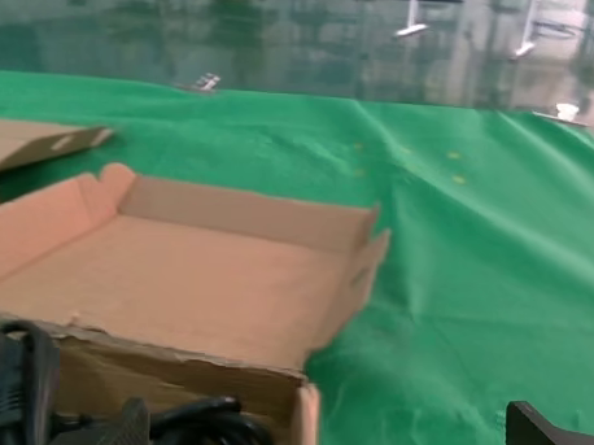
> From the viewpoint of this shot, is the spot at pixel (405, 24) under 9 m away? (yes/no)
yes
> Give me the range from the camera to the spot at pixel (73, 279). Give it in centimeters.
about 36.2 cm
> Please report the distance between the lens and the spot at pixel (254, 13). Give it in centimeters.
about 397.3 cm
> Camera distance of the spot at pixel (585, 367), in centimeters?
about 32.6 cm
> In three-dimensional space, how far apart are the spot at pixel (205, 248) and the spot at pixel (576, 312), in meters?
about 0.287 m
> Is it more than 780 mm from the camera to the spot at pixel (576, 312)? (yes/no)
no
